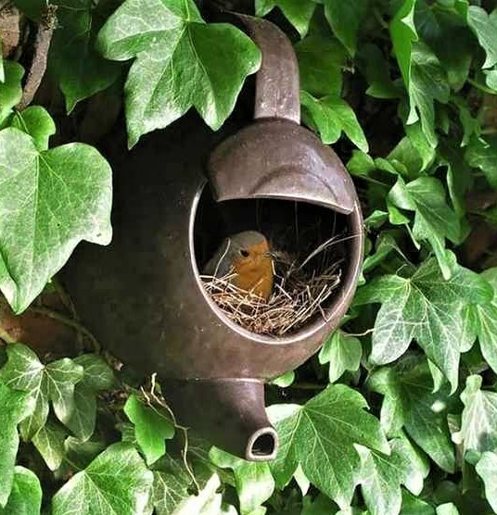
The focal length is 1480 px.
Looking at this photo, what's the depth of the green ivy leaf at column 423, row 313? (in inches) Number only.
38.0

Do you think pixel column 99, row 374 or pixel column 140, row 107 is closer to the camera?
pixel column 140, row 107

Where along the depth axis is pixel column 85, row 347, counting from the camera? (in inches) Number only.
38.2

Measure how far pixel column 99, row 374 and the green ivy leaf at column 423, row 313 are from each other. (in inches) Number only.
8.5

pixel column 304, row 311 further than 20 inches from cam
yes

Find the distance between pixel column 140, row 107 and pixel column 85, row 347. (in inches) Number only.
9.3

